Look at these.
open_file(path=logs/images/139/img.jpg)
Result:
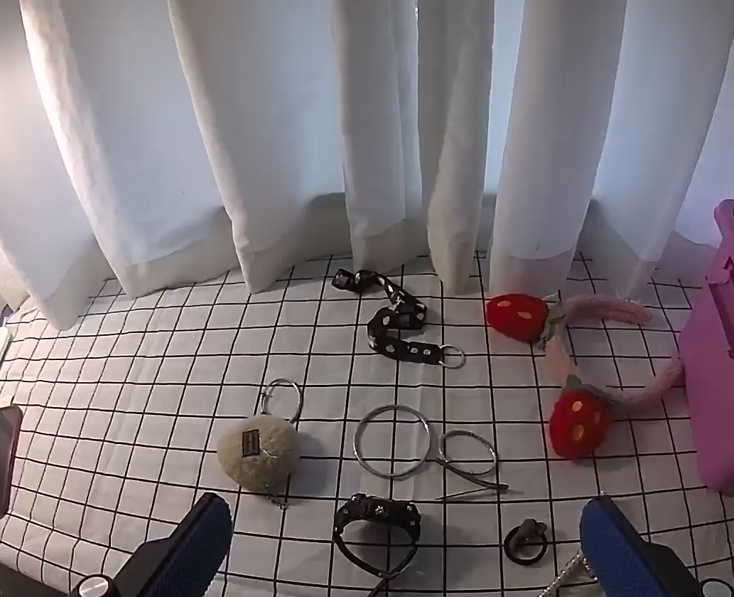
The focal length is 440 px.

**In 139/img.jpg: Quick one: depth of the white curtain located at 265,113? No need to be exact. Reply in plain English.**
From where the picture was taken, the white curtain located at 265,113 is about 39 cm away.

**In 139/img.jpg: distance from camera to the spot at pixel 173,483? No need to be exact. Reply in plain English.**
The spot at pixel 173,483 has a depth from the camera of 37 cm.

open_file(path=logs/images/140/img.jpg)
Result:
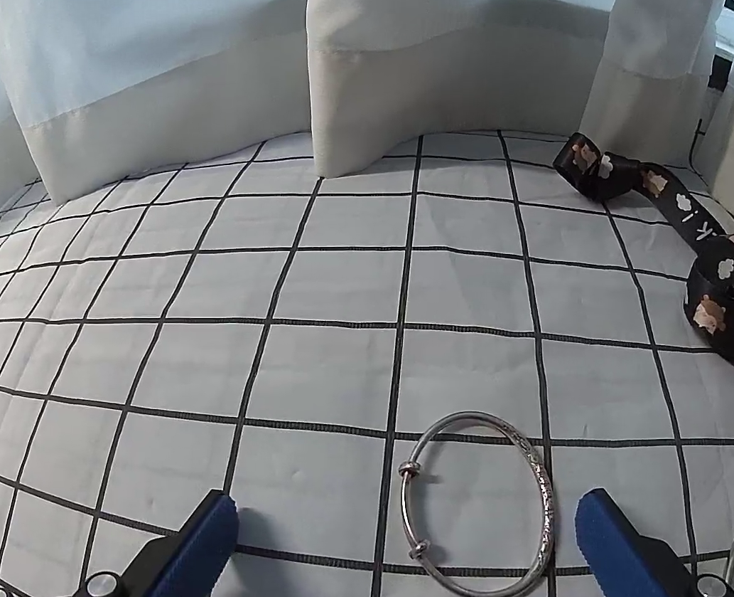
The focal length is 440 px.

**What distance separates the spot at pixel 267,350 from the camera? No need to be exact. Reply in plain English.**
From the viewpoint of this photo, the spot at pixel 267,350 is 14 cm away.

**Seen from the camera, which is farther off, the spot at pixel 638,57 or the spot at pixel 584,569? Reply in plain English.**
Checking the spot at pixel 638,57 against the spot at pixel 584,569, the farther from the camera turns out to be the spot at pixel 638,57.

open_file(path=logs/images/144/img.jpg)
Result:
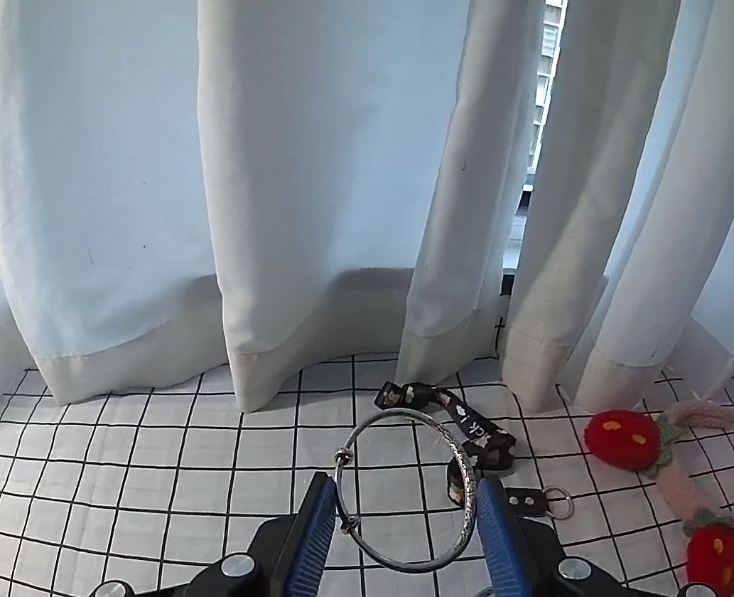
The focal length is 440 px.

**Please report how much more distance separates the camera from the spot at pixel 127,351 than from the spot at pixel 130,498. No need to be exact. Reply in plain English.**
The spot at pixel 127,351 sits deeper in the scene than the spot at pixel 130,498, by 6 cm.

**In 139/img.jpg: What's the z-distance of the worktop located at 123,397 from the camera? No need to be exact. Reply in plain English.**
From the look of it, the worktop located at 123,397 is 44 cm from the camera.

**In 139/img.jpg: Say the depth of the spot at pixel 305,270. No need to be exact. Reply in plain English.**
The spot at pixel 305,270 is at a depth of 55 cm.

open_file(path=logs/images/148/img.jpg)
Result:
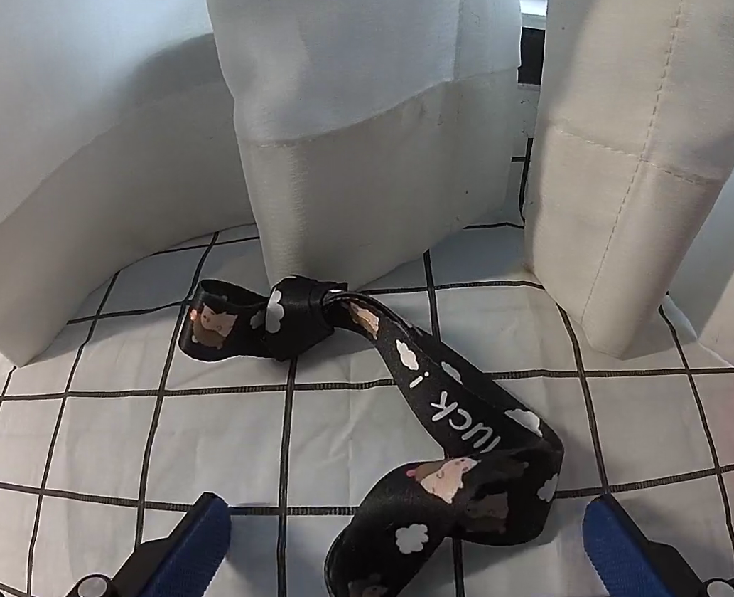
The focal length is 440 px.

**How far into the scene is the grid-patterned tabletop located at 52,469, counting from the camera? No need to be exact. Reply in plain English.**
From the lens, the grid-patterned tabletop located at 52,469 is about 12 cm away.

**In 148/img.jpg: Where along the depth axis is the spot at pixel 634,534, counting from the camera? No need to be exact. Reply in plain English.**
The camera depth at the spot at pixel 634,534 is 7 cm.

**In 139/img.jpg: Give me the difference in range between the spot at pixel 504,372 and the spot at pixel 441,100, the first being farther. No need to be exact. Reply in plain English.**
The range offset of the spot at pixel 504,372 beyond the spot at pixel 441,100 is 6 cm.

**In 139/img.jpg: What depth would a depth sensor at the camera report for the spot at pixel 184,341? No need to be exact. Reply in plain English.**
The spot at pixel 184,341 has a depth from the camera of 49 cm.

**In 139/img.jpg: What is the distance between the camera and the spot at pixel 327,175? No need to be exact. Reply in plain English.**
The camera depth at the spot at pixel 327,175 is 49 cm.

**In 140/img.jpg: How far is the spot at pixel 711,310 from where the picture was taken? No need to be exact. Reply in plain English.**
The photo places the spot at pixel 711,310 at a depth of 12 cm.

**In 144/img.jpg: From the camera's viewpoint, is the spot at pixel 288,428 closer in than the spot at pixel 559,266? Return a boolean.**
False

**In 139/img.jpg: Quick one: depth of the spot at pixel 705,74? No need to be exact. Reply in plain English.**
The estimated depth of the spot at pixel 705,74 from the camera is 25 cm.

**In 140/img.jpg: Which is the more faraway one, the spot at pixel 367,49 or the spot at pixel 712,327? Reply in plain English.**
Between the spot at pixel 367,49 and the spot at pixel 712,327, the more distant from the lens is the spot at pixel 367,49.

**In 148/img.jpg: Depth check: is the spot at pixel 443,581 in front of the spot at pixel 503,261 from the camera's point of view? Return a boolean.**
True

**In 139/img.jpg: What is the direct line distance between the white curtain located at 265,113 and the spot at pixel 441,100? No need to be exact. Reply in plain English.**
The actual distance between the white curtain located at 265,113 and the spot at pixel 441,100 is close to 16 cm.

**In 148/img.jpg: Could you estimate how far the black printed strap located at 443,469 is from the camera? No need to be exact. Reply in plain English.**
In camera coordinates, the black printed strap located at 443,469 has a depth of 8 cm.

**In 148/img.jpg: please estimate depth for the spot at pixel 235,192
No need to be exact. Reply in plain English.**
The camera depth at the spot at pixel 235,192 is 18 cm.

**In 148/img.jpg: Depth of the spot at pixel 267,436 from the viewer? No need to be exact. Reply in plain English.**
The distance between the lens and the spot at pixel 267,436 is 12 cm.

